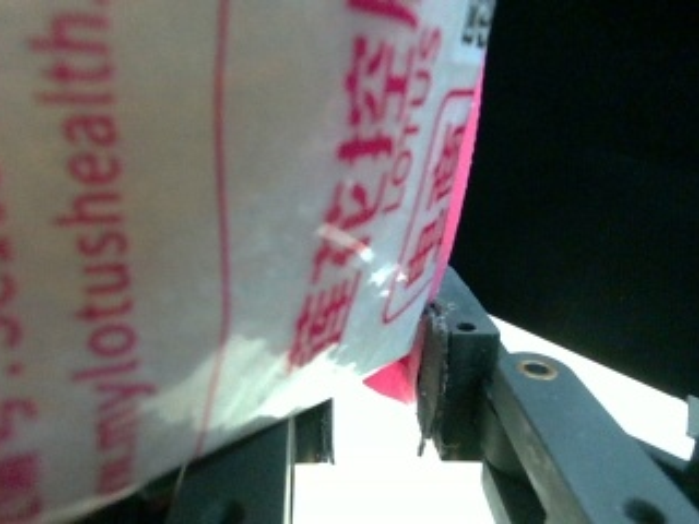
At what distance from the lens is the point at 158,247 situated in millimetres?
41

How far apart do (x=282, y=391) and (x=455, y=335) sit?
30mm

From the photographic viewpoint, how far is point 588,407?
0.066 m

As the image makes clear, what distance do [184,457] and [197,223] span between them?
0.096ft

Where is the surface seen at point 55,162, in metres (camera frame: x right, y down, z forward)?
(-0.022, -0.007, 0.034)

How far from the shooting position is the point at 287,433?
60 mm

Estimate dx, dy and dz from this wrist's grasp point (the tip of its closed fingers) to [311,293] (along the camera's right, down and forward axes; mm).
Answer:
(-9, -4, -58)

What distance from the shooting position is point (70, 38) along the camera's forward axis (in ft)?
0.104

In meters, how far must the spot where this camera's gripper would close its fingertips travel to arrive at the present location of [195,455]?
0.065

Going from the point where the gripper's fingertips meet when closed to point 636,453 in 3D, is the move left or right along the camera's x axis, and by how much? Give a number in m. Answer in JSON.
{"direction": "right", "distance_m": 0.029}

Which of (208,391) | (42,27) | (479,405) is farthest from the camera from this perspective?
(479,405)

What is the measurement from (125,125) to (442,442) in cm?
7.1

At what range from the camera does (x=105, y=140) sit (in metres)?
0.035

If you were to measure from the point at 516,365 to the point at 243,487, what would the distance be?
1.80 inches

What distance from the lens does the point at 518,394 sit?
68mm

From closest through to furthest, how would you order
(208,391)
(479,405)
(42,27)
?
(42,27) < (208,391) < (479,405)

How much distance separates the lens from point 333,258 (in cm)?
5.5

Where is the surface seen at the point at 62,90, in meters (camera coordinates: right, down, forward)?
(-0.020, -0.012, 0.033)

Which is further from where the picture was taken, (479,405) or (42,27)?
(479,405)

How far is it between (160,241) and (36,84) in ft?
0.048

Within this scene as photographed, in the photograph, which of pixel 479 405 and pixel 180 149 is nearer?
pixel 180 149

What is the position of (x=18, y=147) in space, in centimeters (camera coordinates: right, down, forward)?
(-2.4, -0.8, 3.3)

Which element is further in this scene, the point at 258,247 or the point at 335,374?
the point at 335,374

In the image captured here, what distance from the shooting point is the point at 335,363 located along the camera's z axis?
2.63 inches

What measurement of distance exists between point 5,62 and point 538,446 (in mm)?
65

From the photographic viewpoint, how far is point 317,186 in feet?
0.160
